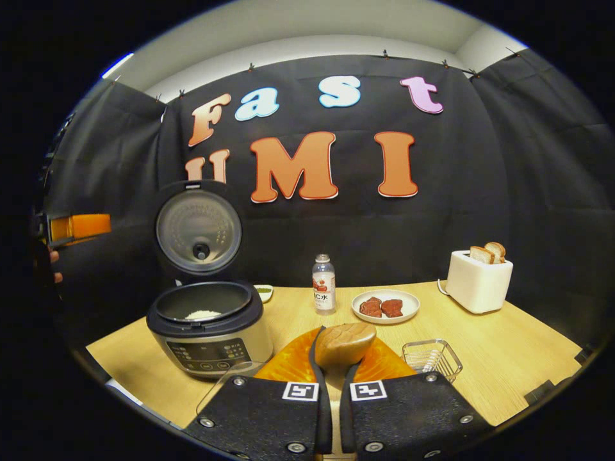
- What's the camera depth reading for the point at (271, 295)?
- 71.5 cm
- Please report the distance between the lens and the point at (343, 323).
- 48.1 cm
- Is the point at (318, 316) further away from the camera than the point at (201, 313)?
- Yes
- which one is more distant the point at (170, 263) or the point at (288, 258)
- The point at (288, 258)
- What depth would a depth sensor at the camera report for the point at (323, 121)?
- 72.0 cm
- How far apart, point to point, are the point at (343, 323) and the point at (288, 258)?
- 40.3 cm
- dist the point at (170, 263) to the point at (318, 316)?
- 41.2 cm
